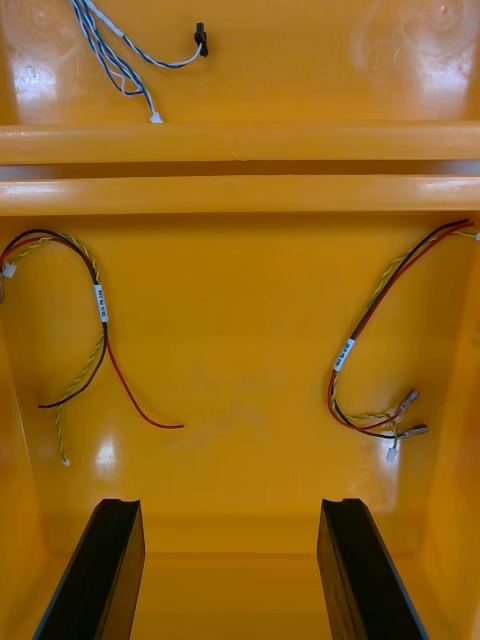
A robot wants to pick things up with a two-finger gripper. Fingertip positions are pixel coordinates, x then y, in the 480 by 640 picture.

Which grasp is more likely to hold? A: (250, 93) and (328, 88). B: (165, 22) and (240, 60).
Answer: B

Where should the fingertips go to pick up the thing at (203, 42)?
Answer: [[179, 31], [225, 54]]

